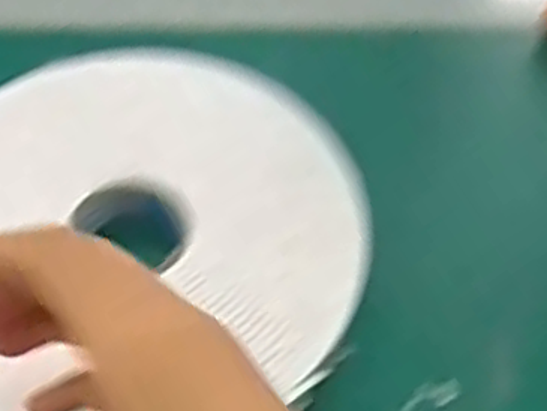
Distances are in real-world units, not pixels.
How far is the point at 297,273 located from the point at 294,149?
2.10 inches

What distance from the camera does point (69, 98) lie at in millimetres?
380

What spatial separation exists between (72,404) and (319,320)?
3.75 inches

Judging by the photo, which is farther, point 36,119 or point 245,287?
point 36,119

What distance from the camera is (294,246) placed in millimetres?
349

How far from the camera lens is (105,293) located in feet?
0.732

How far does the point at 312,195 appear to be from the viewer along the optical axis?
14.22 inches

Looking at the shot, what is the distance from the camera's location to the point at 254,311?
13.17 inches

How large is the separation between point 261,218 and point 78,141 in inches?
3.01

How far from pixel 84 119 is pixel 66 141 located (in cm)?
1.2

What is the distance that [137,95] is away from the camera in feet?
1.249

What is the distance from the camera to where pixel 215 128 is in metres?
0.375

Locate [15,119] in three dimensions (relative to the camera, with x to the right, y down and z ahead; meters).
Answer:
(-0.098, -0.033, 0.375)

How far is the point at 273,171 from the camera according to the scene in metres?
0.365

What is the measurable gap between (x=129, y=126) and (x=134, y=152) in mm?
12

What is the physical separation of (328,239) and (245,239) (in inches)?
1.18

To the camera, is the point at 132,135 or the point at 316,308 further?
the point at 132,135

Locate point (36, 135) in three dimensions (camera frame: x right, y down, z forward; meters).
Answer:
(-0.089, -0.026, 0.372)

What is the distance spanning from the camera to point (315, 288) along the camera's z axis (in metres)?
0.340

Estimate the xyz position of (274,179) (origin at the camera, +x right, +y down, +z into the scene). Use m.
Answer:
(0.001, -0.010, 0.363)

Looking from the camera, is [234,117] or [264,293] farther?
[234,117]
